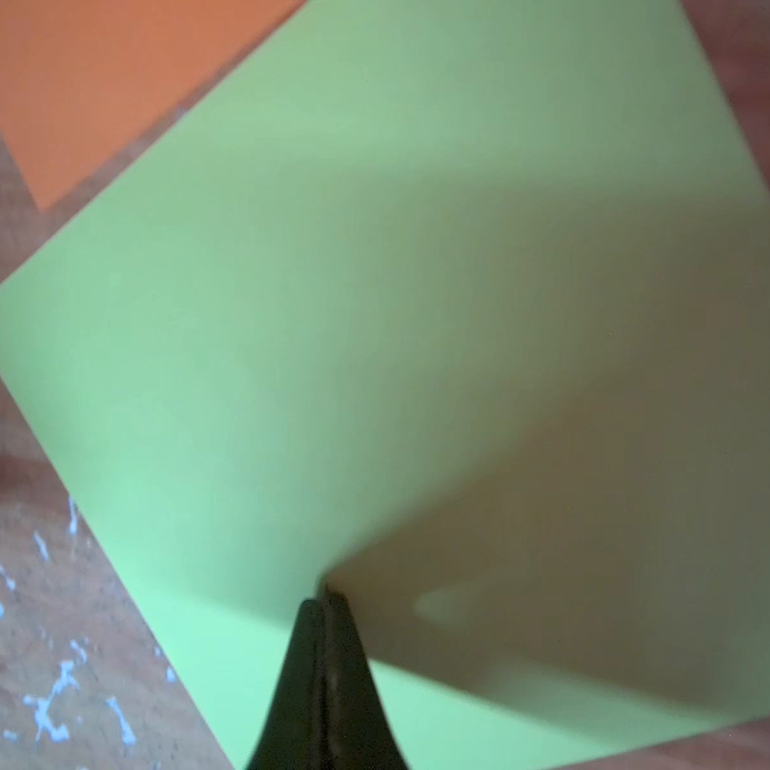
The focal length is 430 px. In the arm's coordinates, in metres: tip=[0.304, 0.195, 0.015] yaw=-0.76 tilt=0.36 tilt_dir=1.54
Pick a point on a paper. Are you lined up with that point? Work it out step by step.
Paper: at (321, 334)
Spot straight below the gripper: (331, 612)
Offset right in the image ≈ -0.002 m
Offset up in the image ≈ 0.059 m
Image right, in the arm's axes = (cos(yaw), sin(yaw)) = (cos(-0.76), sin(-0.76)) = (0.725, -0.689)
Image up, in the arm's axes = (-sin(yaw), cos(yaw)) = (0.689, 0.725)
Move = offset right × image right + offset up × image up = -0.002 × (0.725, -0.689) + 0.059 × (0.689, 0.725) = (0.039, 0.044) m
Target = tip + move = (0.304, 0.195) + (0.039, 0.044) = (0.343, 0.239) m
Distance to move = √(0.039² + 0.044²) = 0.059 m
Lined up (within 0.02 m)? 0.059 ≥ 0.02, so no
